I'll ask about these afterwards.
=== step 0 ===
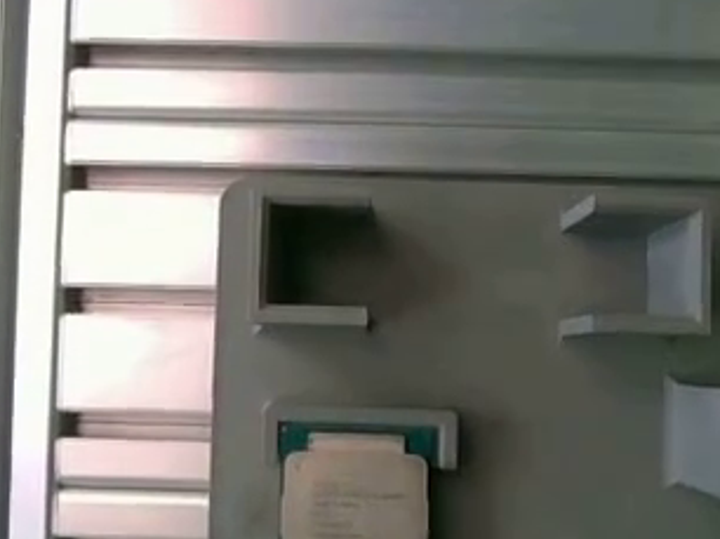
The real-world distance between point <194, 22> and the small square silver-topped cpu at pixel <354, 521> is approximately 16.7 centimeters.
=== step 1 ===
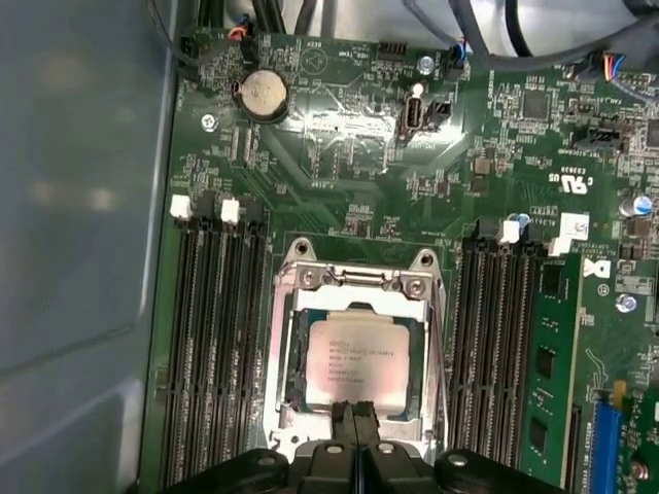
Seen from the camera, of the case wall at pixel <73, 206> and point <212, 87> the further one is point <212, 87>.
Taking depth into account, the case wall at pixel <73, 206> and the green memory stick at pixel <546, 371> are 18.1 centimeters apart.
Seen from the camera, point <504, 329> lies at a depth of 17.9 centimeters.
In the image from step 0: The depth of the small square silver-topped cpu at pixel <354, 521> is 27.2 centimeters.
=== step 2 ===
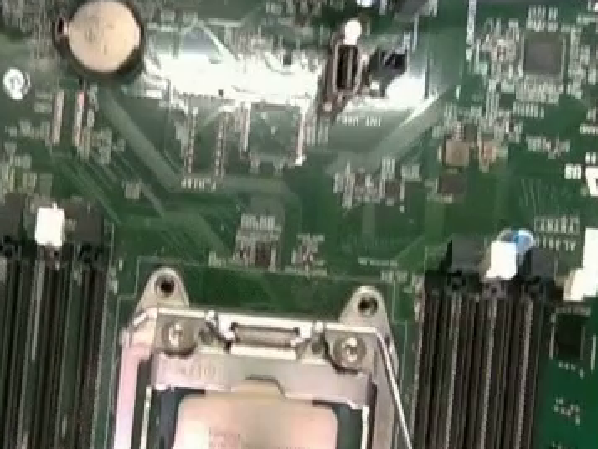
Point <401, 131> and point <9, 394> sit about 13.0 centimeters from each other.
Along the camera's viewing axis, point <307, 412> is 17.4 centimeters out.
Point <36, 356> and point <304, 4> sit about 12.3 centimeters from each other.
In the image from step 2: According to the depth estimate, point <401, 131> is 19.4 centimeters from the camera.
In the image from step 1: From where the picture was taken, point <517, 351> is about 17.9 centimeters away.
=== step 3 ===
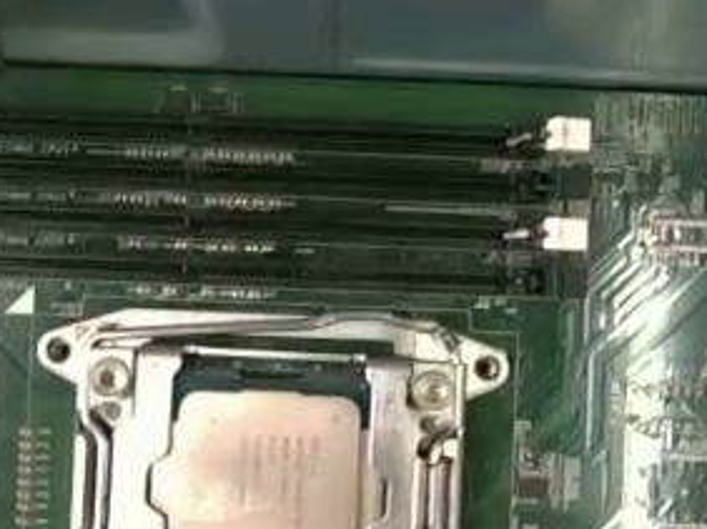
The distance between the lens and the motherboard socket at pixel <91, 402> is 21.1 centimeters.
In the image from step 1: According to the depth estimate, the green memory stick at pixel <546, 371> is 16.4 centimeters from the camera.
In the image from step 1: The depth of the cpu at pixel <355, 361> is 17.4 centimeters.
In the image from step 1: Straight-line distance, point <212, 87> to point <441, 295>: 13.9 centimeters.
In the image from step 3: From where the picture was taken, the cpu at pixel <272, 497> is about 21.0 centimeters away.
